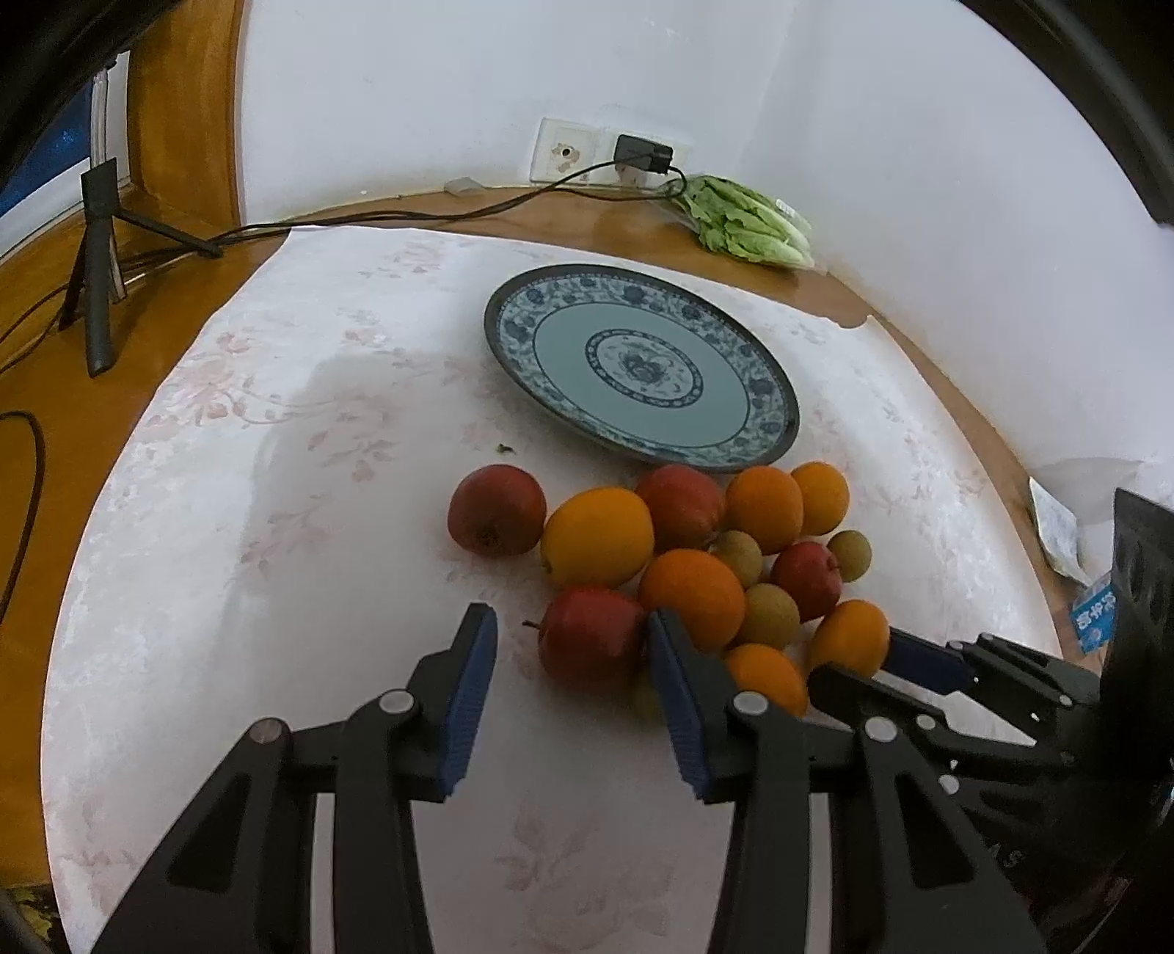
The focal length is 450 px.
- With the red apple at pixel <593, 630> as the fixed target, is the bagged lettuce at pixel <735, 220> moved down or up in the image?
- down
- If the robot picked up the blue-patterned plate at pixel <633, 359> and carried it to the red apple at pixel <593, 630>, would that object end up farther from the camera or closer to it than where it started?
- closer
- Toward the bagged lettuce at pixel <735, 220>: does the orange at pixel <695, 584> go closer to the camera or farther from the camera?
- farther
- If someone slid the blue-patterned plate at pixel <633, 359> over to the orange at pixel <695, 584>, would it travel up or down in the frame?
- down
